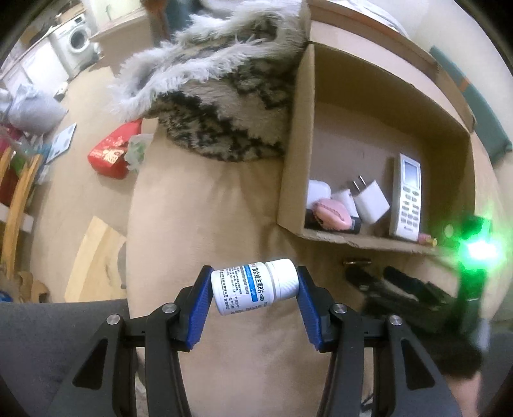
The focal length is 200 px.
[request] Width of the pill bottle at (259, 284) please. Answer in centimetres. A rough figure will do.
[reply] 2 cm.
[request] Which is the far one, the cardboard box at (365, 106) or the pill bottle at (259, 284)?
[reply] The cardboard box.
